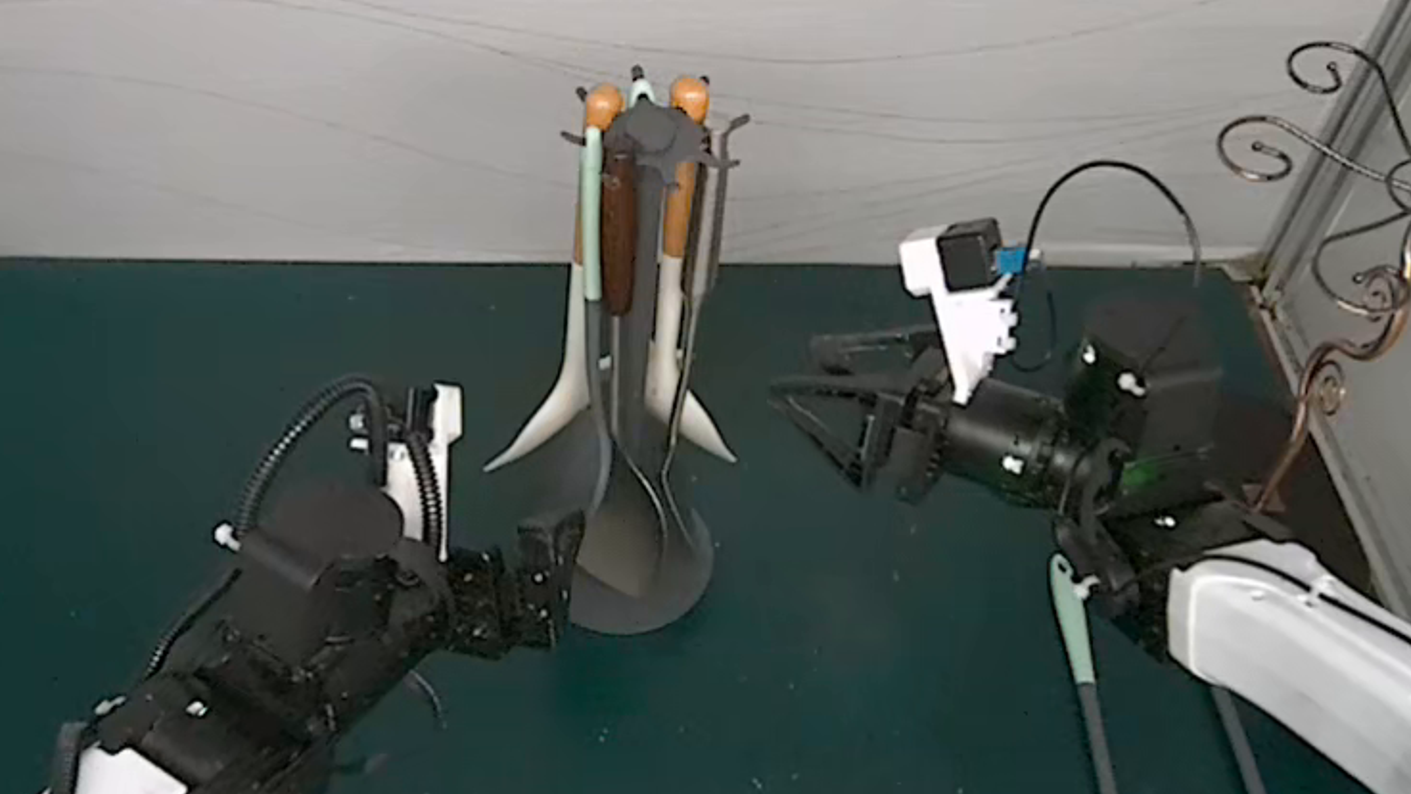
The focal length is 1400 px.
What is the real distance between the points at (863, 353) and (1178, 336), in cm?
21.5
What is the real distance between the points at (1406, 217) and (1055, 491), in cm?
31.0
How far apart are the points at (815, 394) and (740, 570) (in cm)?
30.2
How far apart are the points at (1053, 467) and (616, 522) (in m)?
0.283
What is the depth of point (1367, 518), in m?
1.129
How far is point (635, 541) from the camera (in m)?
0.924
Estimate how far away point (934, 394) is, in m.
0.739
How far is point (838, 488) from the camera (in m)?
0.768
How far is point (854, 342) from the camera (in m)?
0.834
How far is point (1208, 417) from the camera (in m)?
0.665
